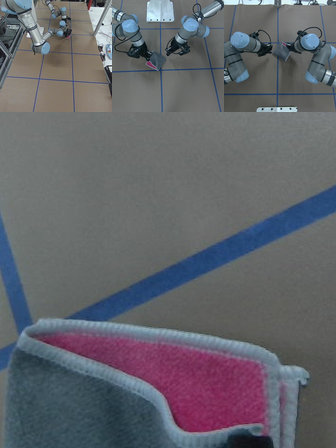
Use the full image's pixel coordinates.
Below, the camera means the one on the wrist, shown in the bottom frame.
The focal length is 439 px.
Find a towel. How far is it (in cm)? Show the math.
Location: (80, 406)
Endpoints: (8, 386), (303, 386)
Apparent span = 303 - 8 = 295 px
Physical span ≈ 12.8 cm
Depth = focal length · physical span / apparent span = 439 · 12.8 / 295 = 19.0 cm
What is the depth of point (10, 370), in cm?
19.5
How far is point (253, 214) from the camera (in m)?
0.192
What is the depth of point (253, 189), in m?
0.194
